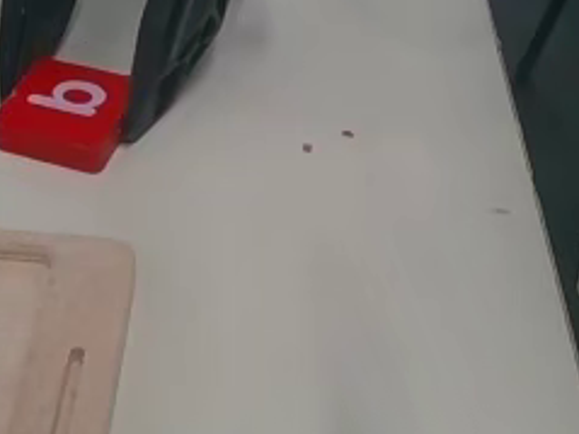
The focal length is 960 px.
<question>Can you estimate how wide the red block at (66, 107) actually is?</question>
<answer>about 0.032m</answer>
